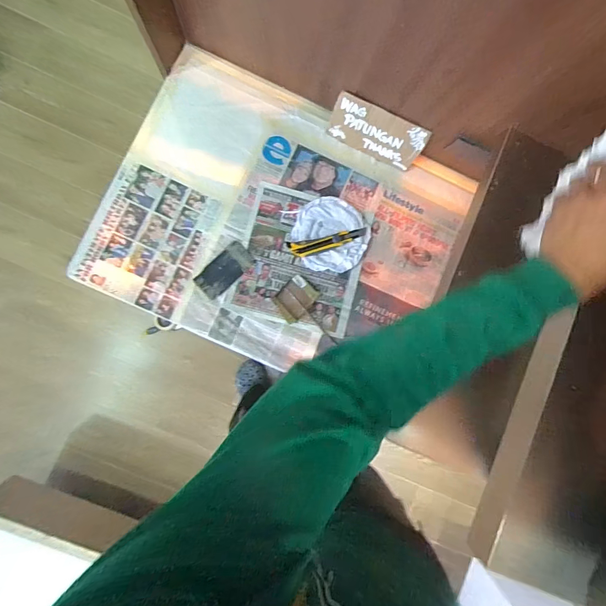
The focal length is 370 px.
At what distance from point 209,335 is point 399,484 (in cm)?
149.5

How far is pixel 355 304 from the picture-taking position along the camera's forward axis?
93.1cm

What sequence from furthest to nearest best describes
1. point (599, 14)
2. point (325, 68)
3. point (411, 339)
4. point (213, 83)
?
point (213, 83) → point (325, 68) → point (599, 14) → point (411, 339)

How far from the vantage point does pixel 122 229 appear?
3.041ft

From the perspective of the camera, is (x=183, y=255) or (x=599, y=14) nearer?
(x=599, y=14)

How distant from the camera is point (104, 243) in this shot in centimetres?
93.5

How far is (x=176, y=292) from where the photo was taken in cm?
93.0

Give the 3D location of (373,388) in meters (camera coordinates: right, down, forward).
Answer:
(0.067, 0.080, 0.362)

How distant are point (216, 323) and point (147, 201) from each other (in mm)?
346

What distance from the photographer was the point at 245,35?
0.747m

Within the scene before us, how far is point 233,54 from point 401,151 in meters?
0.467

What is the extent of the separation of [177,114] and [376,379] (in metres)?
0.822

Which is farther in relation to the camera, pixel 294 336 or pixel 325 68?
pixel 294 336

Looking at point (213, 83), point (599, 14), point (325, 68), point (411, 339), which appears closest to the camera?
point (411, 339)

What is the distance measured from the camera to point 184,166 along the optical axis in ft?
2.889

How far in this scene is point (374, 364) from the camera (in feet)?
1.236

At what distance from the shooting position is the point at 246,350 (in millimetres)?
932

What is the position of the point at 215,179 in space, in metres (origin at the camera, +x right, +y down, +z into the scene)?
(-0.218, -0.309, 0.886)

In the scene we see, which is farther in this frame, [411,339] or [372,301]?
[372,301]

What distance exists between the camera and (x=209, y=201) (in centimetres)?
89.3

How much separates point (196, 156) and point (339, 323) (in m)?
0.547

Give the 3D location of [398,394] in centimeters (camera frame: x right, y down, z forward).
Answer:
(9.1, 8.7, 36.4)

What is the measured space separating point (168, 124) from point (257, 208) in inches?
11.65
